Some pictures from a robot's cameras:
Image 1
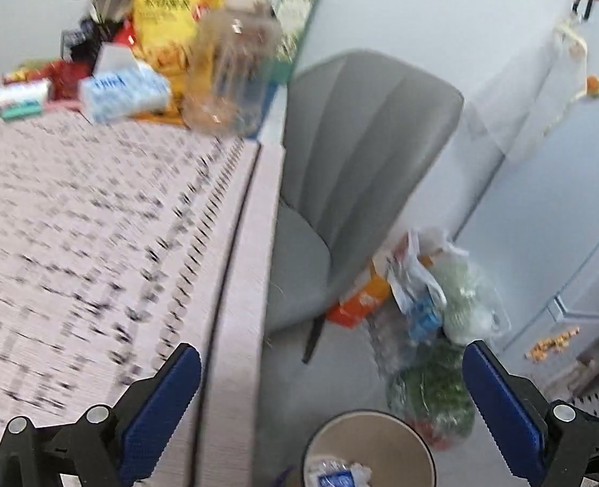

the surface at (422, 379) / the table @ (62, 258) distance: 938 millimetres.
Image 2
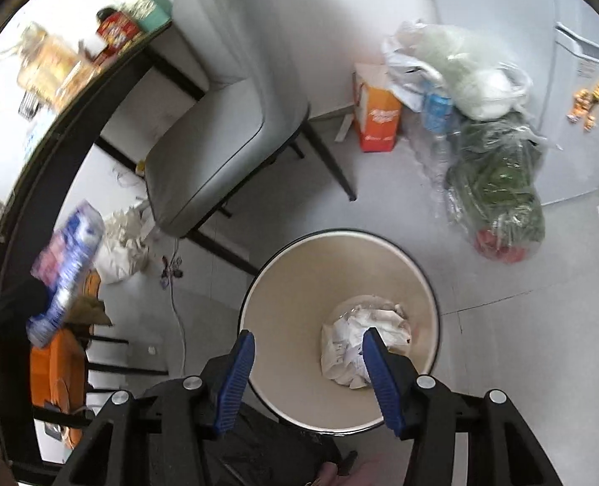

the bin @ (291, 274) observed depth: 355 millimetres.
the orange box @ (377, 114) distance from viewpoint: 695 millimetres.
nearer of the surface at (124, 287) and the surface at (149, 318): The surface at (149, 318).
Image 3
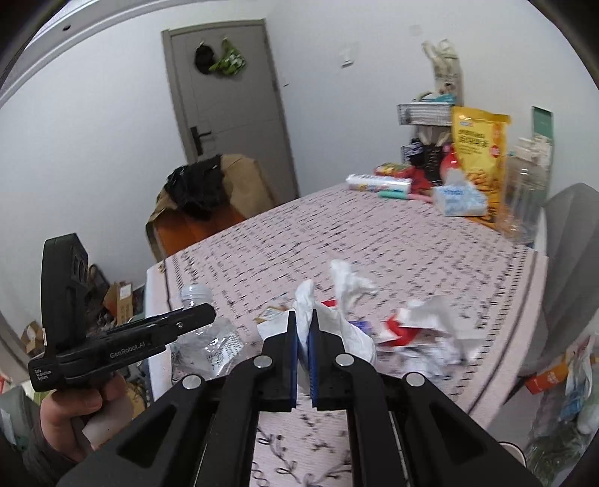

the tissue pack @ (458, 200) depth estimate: 441 millimetres.
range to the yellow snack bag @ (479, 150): 459 millimetres.
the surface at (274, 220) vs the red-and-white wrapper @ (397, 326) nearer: The red-and-white wrapper @ (397, 326).
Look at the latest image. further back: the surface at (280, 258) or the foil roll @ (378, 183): The foil roll @ (378, 183).
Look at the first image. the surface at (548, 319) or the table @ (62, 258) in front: The table @ (62, 258).
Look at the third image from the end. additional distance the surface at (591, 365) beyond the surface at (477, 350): 855 millimetres.
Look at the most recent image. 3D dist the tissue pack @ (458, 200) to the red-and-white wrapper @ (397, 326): 386 millimetres.
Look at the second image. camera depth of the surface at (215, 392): 70 millimetres.
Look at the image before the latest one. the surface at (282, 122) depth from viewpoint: 451 millimetres.
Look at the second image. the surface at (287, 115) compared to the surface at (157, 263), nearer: The surface at (287, 115).
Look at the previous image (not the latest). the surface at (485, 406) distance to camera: 52 millimetres.
